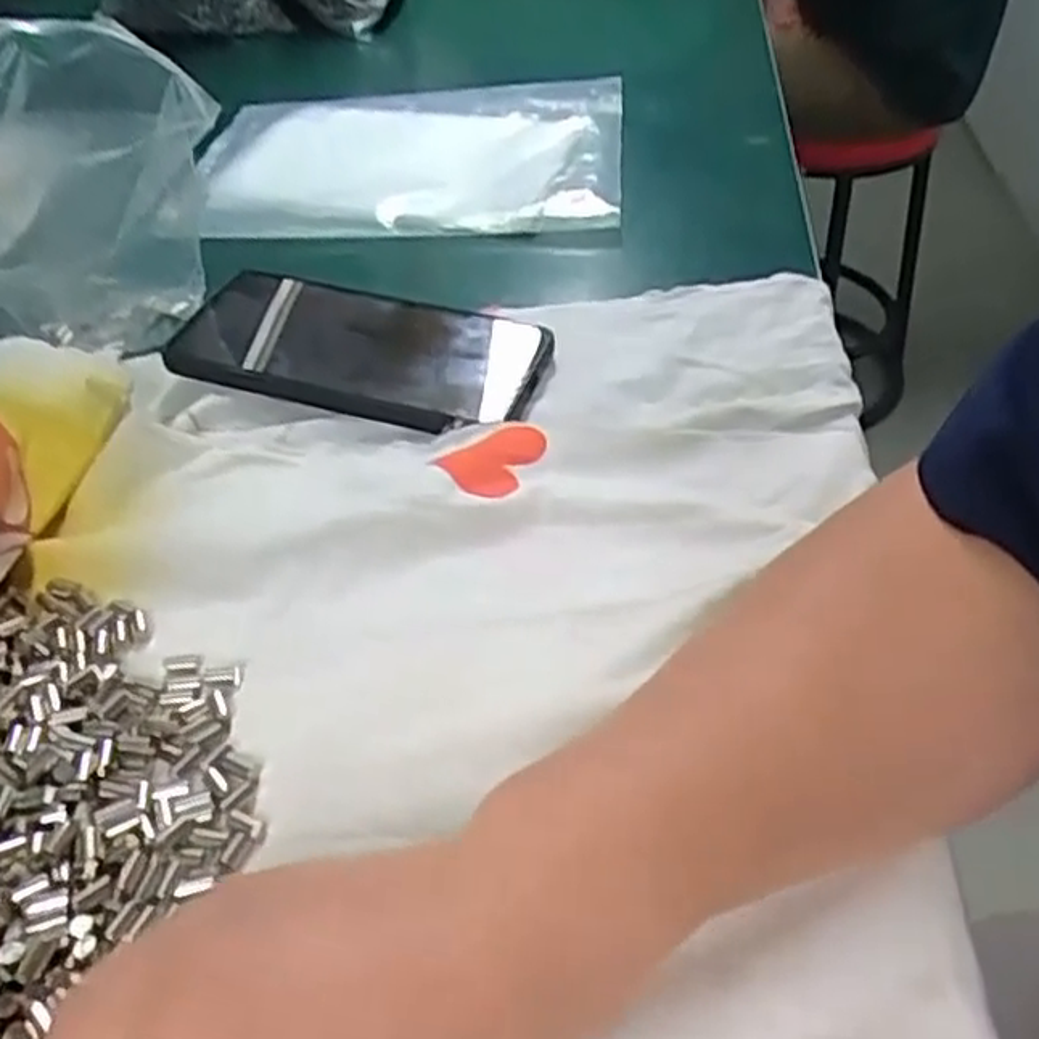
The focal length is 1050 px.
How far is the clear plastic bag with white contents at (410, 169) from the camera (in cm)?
63.5
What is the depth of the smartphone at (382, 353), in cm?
46.7
